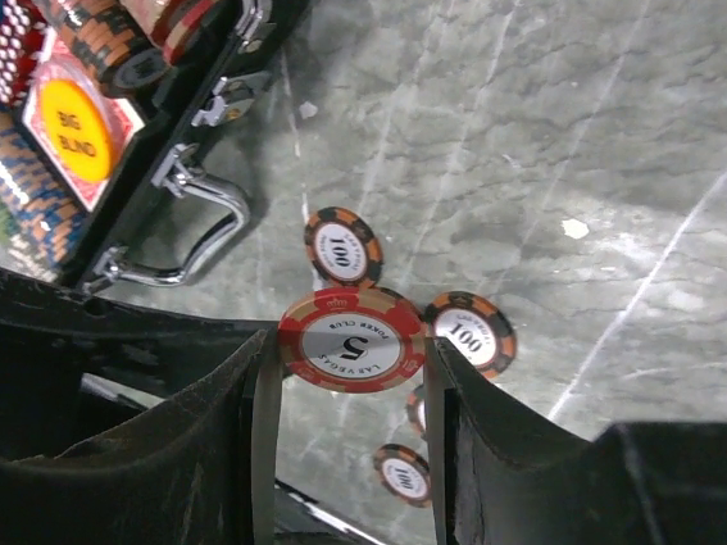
[request] Suppose you drive the end effector forward by 7 centimetres. Would you still come up short of the yellow disc located at (76, 127)?
a) Yes
b) No
[reply] a
[request] Quick one: lateral offset from the jaws to the yellow disc located at (76, 127)?
a) right 13.5 centimetres
b) left 13.5 centimetres
[reply] b
